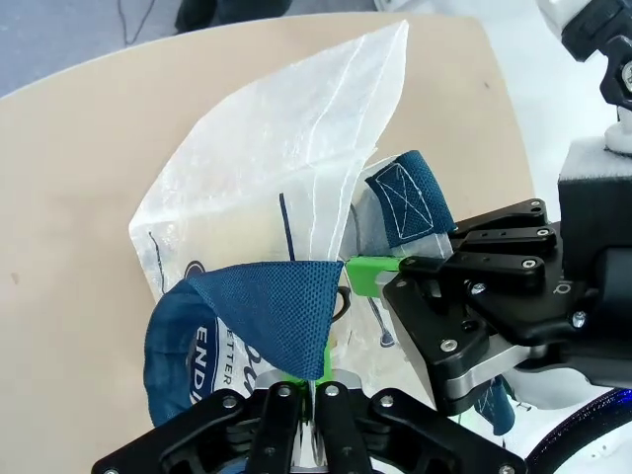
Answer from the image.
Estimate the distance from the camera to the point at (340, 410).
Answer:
Estimated at 3.7 inches.
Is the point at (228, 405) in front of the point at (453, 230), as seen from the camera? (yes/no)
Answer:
yes
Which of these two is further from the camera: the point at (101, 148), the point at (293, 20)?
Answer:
The point at (293, 20) sits farther back.
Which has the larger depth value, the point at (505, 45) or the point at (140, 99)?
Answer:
It's the point at (505, 45).
